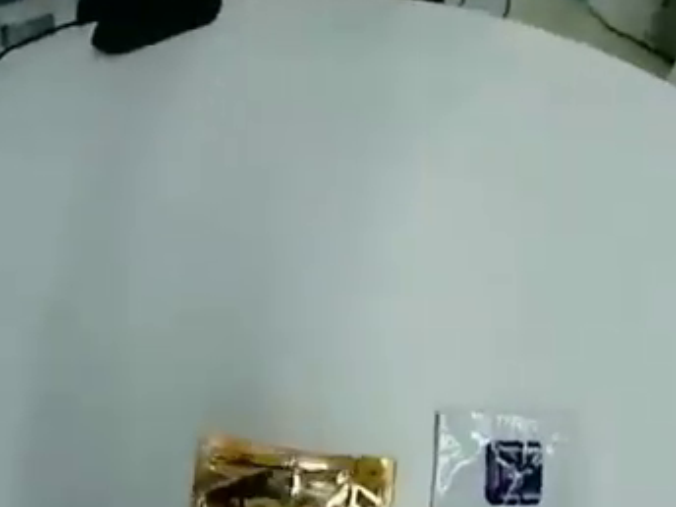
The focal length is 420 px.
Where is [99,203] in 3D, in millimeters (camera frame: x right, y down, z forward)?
(-109, -29, 171)

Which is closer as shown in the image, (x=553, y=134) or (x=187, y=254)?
(x=187, y=254)

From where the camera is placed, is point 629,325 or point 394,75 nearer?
point 629,325

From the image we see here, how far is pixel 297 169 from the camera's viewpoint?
185 mm

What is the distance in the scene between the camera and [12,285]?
0.480 ft

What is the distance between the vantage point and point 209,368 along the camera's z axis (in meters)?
0.134

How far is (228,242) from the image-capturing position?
0.530ft

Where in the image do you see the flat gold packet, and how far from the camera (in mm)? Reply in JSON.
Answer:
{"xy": [289, 500], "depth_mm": 111}

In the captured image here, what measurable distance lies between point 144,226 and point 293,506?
0.126 metres

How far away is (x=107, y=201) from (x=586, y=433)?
22.8cm

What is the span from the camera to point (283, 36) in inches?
10.01

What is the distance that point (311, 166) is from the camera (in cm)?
18.6

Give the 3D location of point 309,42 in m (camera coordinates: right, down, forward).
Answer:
(-0.015, -0.142, 0.251)

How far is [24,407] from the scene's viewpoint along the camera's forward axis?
11.8cm

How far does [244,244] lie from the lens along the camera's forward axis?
16.2cm

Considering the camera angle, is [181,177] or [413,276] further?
[181,177]

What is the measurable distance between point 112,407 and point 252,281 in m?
0.069

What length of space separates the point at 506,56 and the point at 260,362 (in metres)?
0.277
